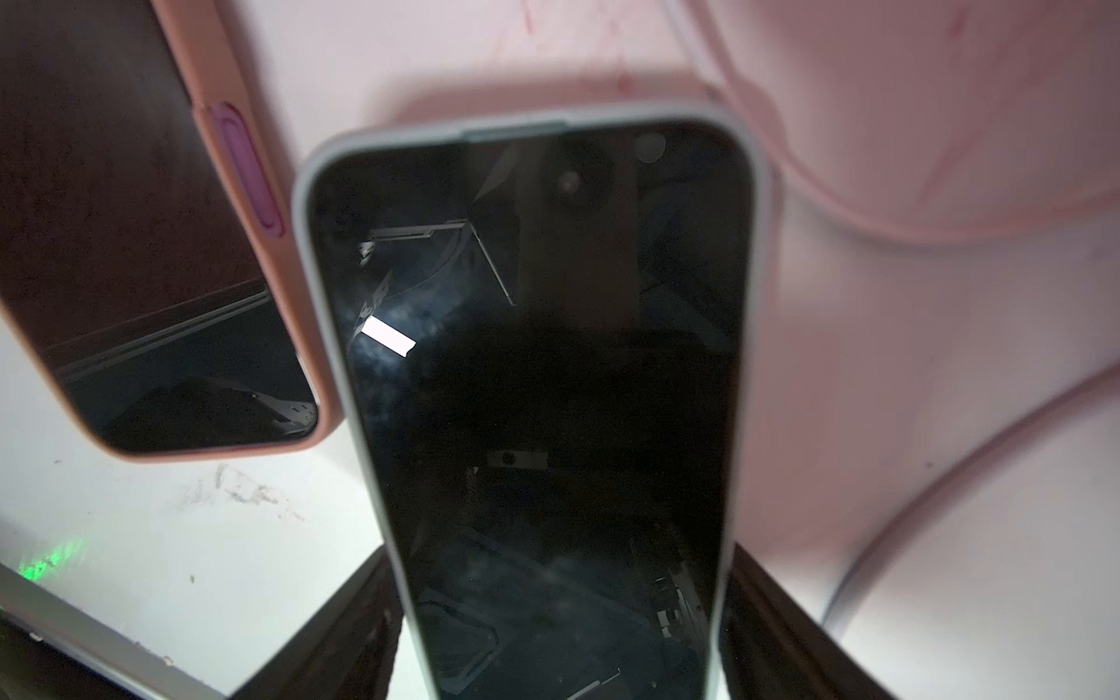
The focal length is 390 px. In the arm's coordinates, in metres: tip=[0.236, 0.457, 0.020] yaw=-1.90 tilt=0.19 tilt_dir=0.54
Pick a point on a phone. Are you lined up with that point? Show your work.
Phone: pixel (522, 462)
Spot straight below the gripper: (555, 568)
Offset right in the image ≈ -0.005 m
Offset up in the image ≈ 0.034 m
Image right, in the arm's axes = (cos(yaw), sin(yaw)) = (cos(-1.90), sin(-1.90)) = (-0.323, -0.946)
Image up, in the arm's axes = (-sin(yaw), cos(yaw)) = (0.946, -0.323)
Move = offset right × image right + offset up × image up = -0.005 × (-0.323, -0.946) + 0.034 × (0.946, -0.323) = (0.034, -0.006) m
Goal = tip + move = (0.236, 0.457) + (0.034, -0.006) = (0.270, 0.451) m
Distance to move = √(0.034² + (-0.006)²) = 0.035 m
Lined up (within 0.02 m)? 0.035 ≥ 0.02, so no
